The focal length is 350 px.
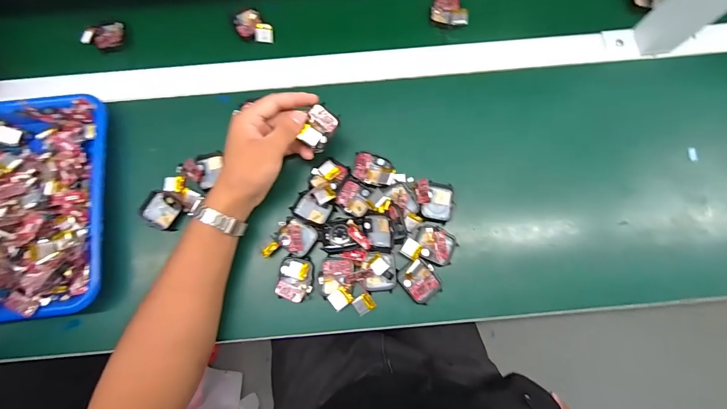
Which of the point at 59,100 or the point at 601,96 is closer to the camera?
the point at 59,100

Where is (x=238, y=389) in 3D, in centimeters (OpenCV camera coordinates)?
(-34.9, 51.5, 97.0)

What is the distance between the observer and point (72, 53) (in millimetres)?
694

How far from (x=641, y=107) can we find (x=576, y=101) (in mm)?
83

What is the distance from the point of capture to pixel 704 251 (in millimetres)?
398

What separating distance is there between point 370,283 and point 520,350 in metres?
1.321

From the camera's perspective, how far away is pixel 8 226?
0.377 meters

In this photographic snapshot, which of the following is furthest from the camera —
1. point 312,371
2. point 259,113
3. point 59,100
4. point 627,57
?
point 312,371

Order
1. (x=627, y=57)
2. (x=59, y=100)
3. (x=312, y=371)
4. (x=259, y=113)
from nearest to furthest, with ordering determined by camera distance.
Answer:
(x=259, y=113) < (x=59, y=100) < (x=627, y=57) < (x=312, y=371)

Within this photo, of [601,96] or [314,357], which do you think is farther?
[314,357]

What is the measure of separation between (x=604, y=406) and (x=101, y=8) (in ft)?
6.086

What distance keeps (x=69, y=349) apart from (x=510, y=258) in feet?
1.674

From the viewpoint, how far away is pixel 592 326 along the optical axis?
123.4 cm

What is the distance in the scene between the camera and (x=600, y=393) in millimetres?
1244

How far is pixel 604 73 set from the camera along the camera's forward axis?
0.444m

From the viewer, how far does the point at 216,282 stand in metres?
0.361

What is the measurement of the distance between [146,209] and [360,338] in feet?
1.144

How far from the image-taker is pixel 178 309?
32.9cm

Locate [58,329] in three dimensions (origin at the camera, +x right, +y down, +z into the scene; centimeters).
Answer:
(-33.2, 13.6, 38.0)

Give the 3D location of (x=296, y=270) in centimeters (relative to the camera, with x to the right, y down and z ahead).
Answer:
(-7.4, 7.3, 38.5)

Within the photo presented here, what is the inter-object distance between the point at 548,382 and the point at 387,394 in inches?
46.67

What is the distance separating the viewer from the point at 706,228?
400 mm

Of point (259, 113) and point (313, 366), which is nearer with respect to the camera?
point (259, 113)
